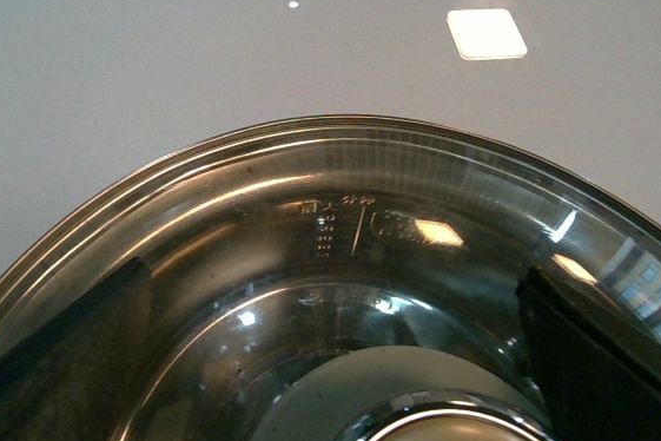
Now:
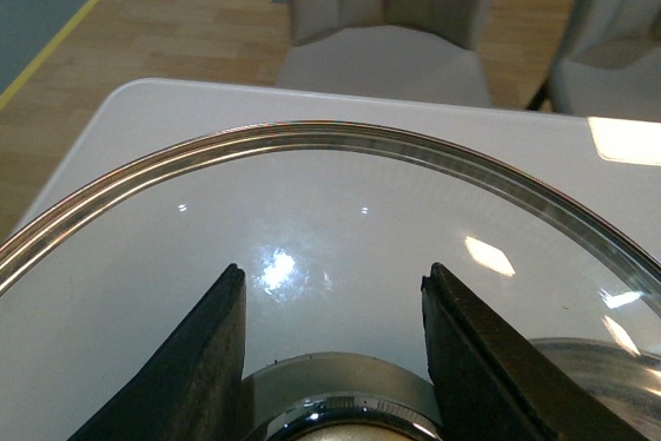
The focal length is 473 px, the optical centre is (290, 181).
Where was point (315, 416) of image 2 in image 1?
moved
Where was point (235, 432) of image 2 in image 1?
on the gripper
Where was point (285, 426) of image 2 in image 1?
moved
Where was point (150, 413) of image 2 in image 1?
on the gripper
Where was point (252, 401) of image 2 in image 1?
on the gripper
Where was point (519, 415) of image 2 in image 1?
on the gripper
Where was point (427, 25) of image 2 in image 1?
out of view
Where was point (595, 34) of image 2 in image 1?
out of view
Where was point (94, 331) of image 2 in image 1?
out of view
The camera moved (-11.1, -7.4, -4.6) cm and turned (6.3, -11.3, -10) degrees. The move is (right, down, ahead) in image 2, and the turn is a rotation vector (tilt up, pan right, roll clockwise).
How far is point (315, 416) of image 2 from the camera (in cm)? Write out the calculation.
Same point in image 1: it moved, so can't triangulate
Depth ~ 8.0 cm
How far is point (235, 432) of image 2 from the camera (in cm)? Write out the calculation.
Same point in image 1: it moves with the camera, so can't triangulate
Depth ~ 7.9 cm
